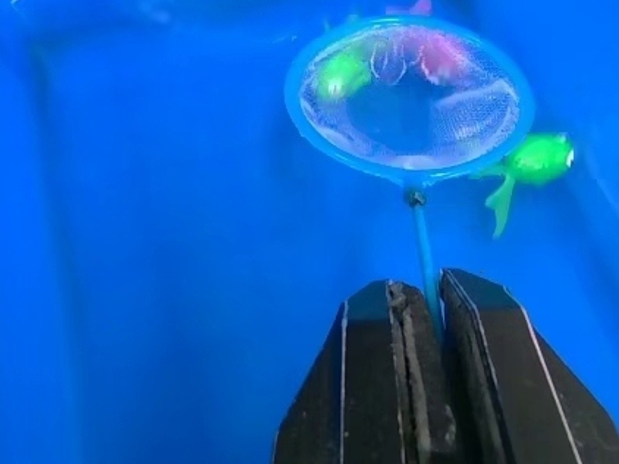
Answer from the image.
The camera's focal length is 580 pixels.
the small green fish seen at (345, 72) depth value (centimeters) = 17
